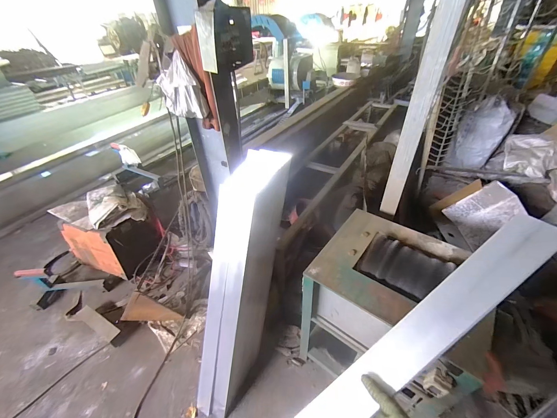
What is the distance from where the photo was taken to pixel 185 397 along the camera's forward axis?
122.6 cm

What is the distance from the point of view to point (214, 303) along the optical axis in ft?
3.394

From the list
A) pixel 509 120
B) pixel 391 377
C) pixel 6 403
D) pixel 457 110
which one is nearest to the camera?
pixel 391 377

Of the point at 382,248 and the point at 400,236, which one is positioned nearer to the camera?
the point at 382,248

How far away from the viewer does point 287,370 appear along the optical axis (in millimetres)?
1315

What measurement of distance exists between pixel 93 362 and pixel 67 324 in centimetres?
36.6

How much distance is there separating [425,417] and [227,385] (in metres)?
0.800

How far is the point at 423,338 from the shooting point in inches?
18.61

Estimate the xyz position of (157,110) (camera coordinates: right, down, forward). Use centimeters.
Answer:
(-123.9, -100.9, 250.5)

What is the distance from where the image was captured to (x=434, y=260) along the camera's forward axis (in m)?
0.900

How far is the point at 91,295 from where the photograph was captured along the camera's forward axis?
162.7cm

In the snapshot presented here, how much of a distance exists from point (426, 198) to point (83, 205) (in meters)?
2.478

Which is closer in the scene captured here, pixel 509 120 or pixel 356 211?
pixel 356 211

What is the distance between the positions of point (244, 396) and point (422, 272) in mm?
1036

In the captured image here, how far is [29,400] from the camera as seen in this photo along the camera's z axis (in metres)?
1.235

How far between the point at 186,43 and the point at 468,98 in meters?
1.762

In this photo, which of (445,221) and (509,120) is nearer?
(445,221)

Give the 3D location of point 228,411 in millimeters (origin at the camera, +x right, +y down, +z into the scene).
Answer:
(-241, 971, 1172)

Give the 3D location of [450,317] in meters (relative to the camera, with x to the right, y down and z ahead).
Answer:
(0.324, 0.205, 0.458)

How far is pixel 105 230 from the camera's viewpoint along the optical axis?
1.461 meters

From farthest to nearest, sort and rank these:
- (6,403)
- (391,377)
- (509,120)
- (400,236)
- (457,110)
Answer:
(509,120) > (457,110) > (6,403) > (400,236) > (391,377)

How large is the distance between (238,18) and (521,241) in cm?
107.5

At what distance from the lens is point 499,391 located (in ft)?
3.875
